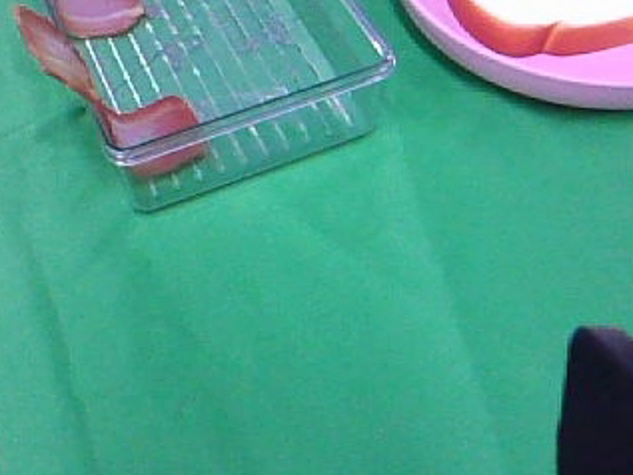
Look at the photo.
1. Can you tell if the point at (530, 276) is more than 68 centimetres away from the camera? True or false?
false
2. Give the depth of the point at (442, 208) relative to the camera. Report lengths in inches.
17.4
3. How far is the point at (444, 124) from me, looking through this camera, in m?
0.471
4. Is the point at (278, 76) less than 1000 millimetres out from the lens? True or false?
true
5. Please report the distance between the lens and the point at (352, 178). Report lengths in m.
0.453
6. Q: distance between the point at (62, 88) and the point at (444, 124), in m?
0.190
